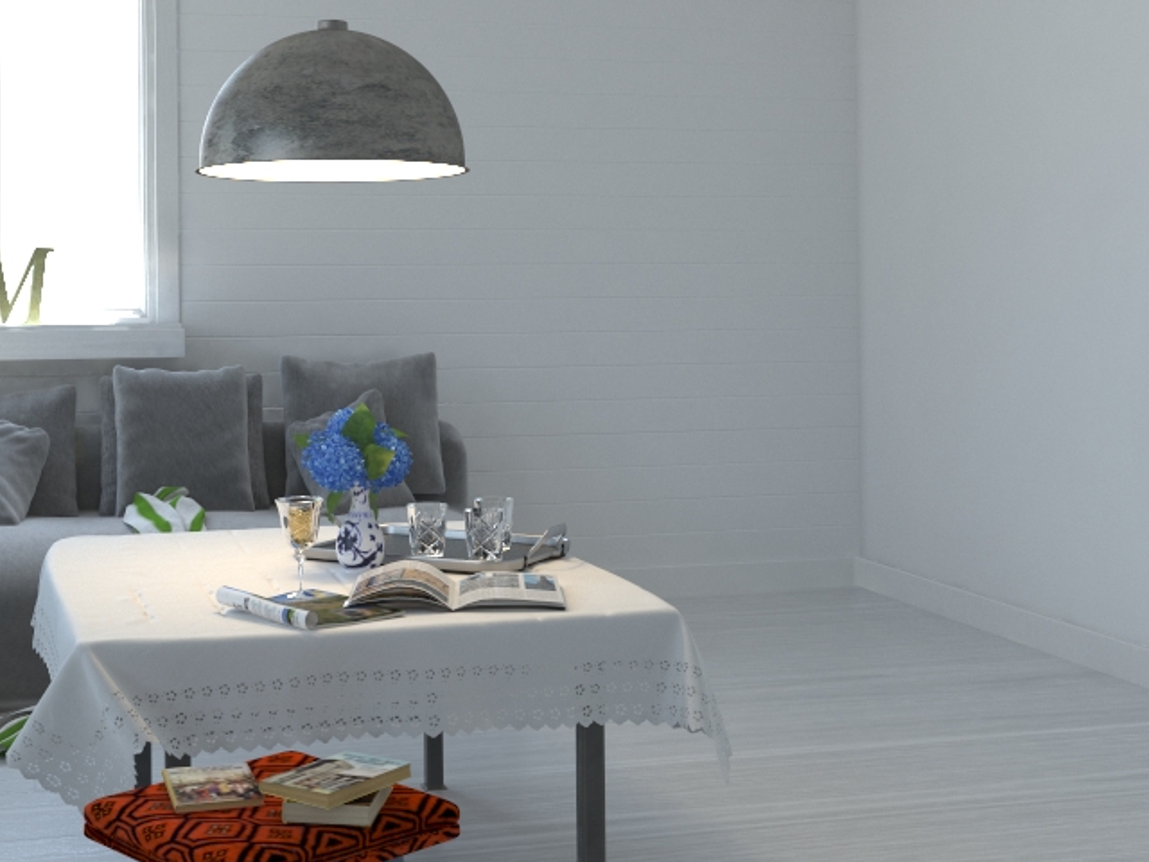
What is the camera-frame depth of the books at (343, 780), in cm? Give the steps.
Edge pixels: (258, 785), (410, 774)
Physical span parallel to the image plane ~ 22.4 cm
Apparent span = sqrt((410 - 258)**2 + (785 - 774)**2) = 152 px
Focal length ~ 1590 px
Distance from the camera = focal length * physical span / apparent span = 1590 * 22.4 / 152 = 234.3 cm
